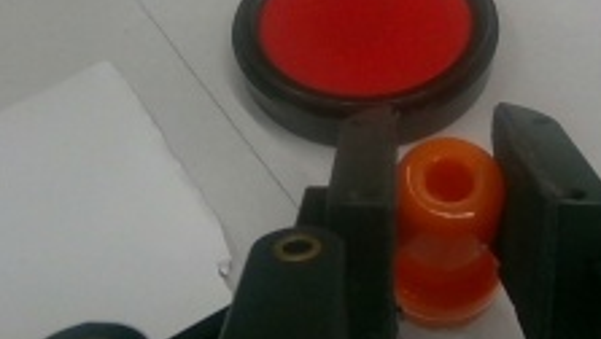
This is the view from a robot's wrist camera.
Operator: Of the two, the surface at x=416, y=122 and the surface at x=268, y=273, which one is farther back? Tell me briefly.
Robot: The surface at x=416, y=122 is deeper.
Operator: Of the two, the surface at x=529, y=98 and the surface at x=276, y=275, which one is farther back? Tell me briefly.
Robot: The surface at x=529, y=98 is deeper.
Operator: Of the two, the surface at x=39, y=95 and the surface at x=470, y=68, which one is farther back? Tell me briefly.
Robot: The surface at x=39, y=95 is deeper.
Operator: Tell me the distance from the viewpoint to the paper @ x=22, y=205. Answer in cm. Tell me briefly.
Robot: The depth is 14.9 cm.
